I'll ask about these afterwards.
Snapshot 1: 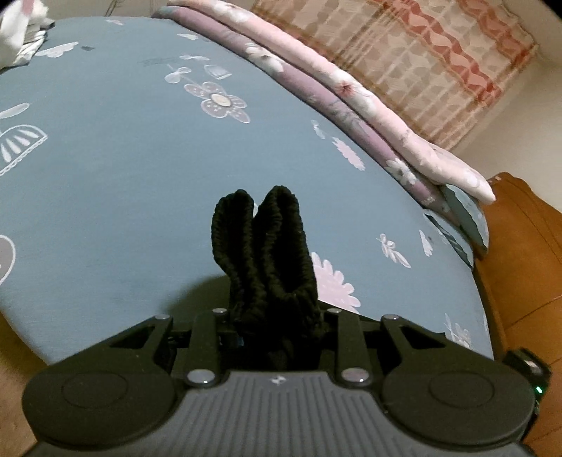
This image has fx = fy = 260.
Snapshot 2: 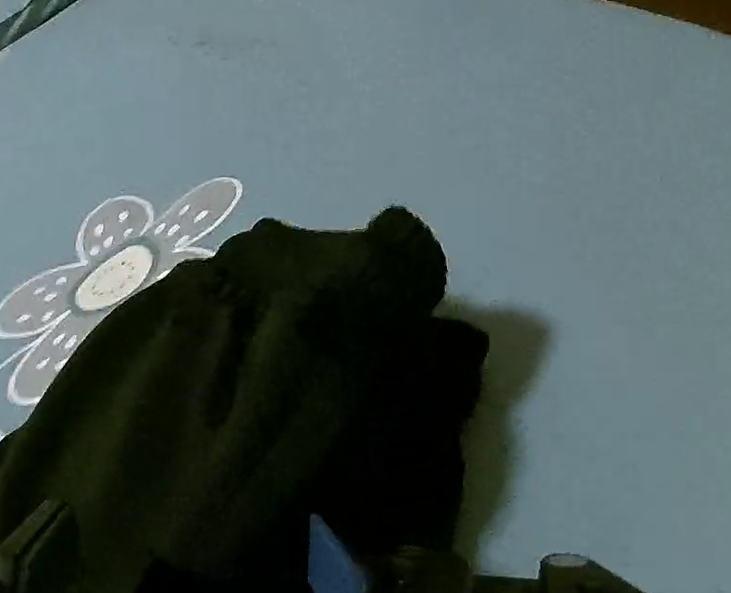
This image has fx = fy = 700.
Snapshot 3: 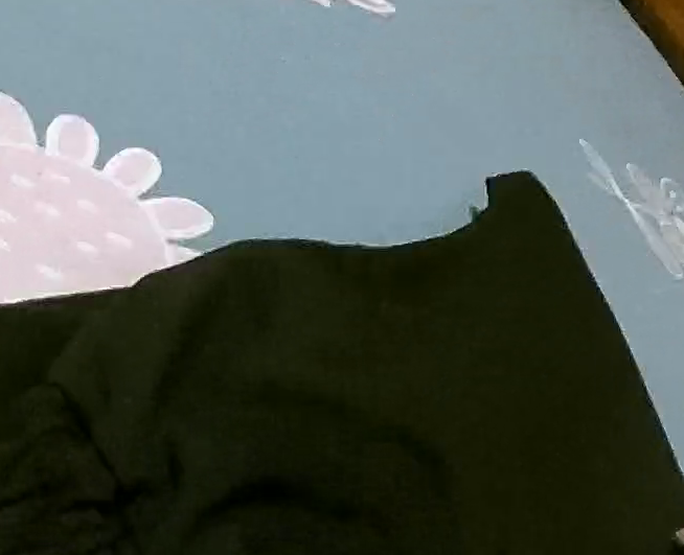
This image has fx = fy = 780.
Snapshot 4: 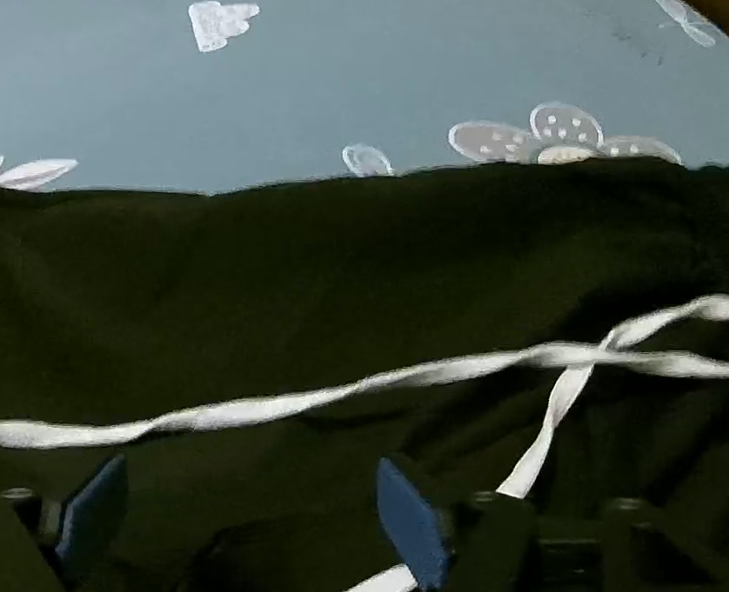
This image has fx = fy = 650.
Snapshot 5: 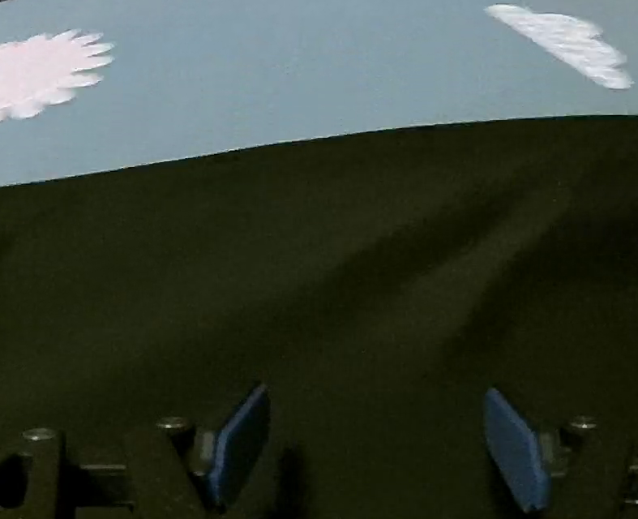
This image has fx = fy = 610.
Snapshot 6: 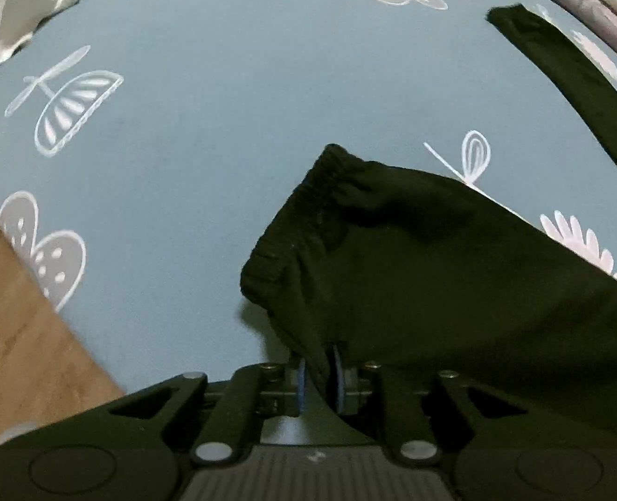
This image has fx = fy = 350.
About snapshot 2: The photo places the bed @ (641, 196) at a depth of 0.25 m.
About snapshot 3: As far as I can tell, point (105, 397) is 0.16 m from the camera.
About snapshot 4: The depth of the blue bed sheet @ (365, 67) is 0.51 m.
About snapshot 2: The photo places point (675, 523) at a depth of 0.17 m.
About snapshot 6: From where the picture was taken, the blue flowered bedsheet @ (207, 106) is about 0.26 m away.
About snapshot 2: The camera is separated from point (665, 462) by 0.18 m.
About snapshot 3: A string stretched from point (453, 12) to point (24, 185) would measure 0.42 m.
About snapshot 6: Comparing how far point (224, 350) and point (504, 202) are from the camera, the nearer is point (224, 350).
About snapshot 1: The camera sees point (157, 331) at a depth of 0.08 m.
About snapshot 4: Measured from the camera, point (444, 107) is 0.47 m away.
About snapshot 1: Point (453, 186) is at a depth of 0.96 m.
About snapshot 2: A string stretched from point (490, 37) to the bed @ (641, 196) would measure 0.16 m.
